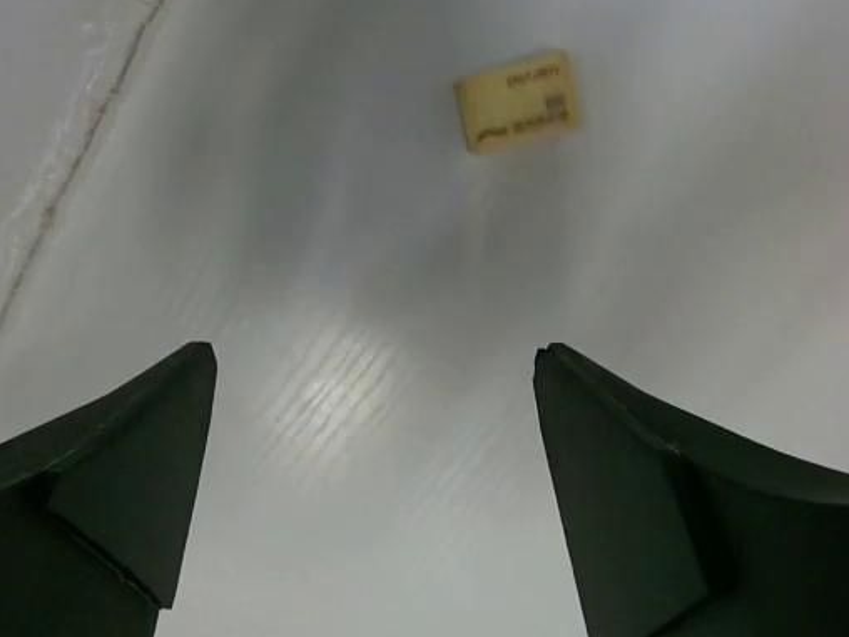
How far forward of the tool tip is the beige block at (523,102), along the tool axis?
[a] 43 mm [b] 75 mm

b

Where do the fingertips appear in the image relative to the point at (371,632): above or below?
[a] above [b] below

a

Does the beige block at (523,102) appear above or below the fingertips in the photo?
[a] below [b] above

b

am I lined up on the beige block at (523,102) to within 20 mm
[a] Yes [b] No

b

